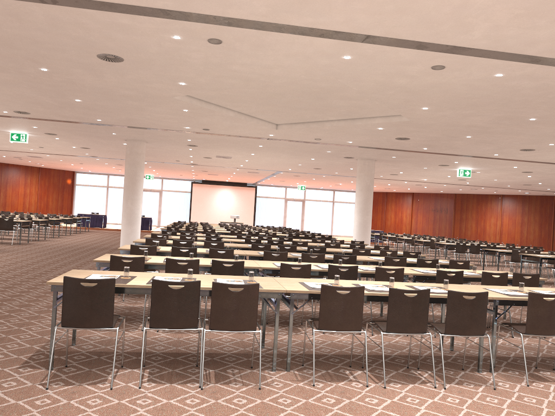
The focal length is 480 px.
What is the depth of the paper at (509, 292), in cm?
567.3
